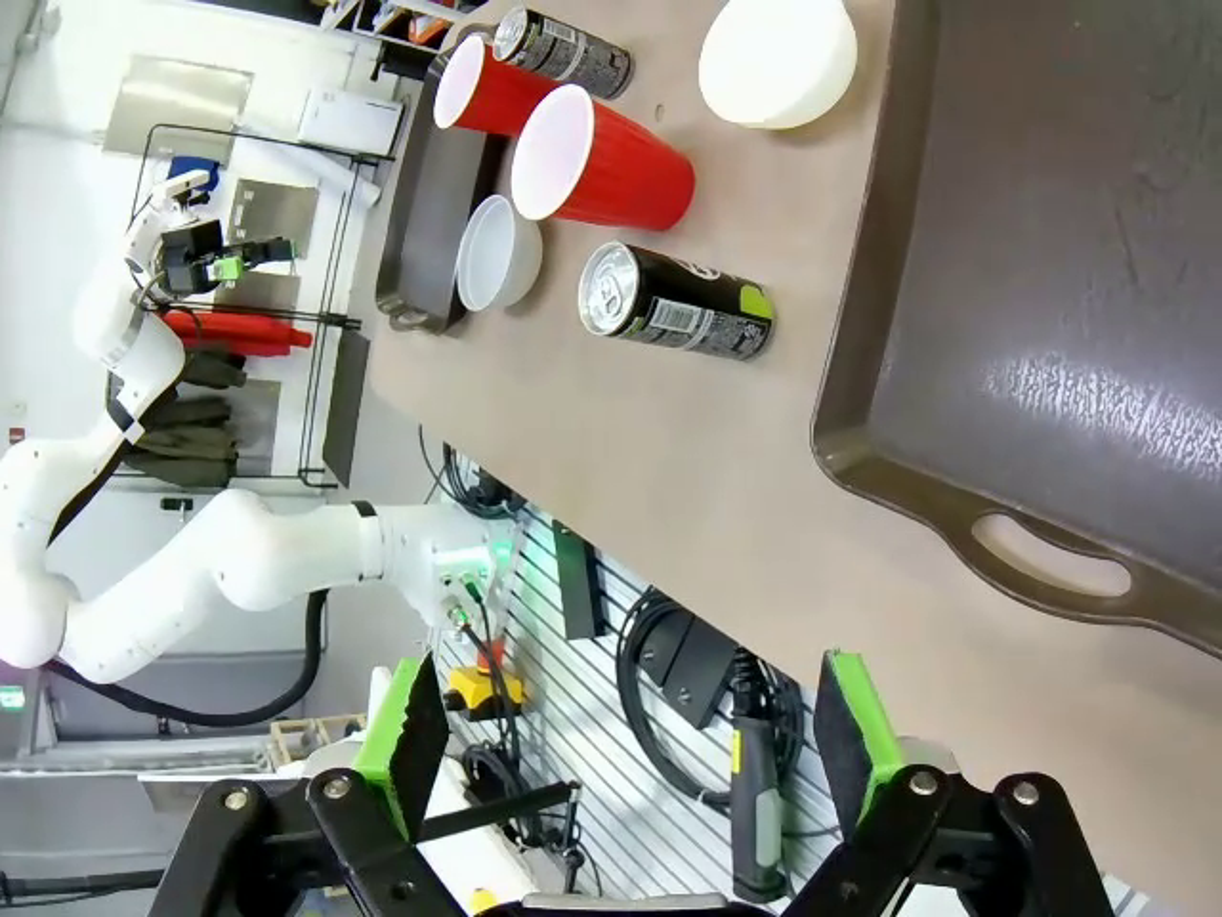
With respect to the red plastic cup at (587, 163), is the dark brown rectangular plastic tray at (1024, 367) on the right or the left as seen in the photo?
right
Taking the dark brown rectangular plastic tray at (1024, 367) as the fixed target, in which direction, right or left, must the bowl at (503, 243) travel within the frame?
right
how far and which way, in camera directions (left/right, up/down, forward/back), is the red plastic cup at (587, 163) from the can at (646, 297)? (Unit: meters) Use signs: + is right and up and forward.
[-0.034, 0.102, 0.050]
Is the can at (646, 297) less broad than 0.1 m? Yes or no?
yes
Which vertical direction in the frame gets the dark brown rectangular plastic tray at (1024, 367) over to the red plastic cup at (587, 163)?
up
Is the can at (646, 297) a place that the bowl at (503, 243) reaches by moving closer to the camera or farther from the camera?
closer
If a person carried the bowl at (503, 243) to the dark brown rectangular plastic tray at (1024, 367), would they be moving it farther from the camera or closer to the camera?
closer
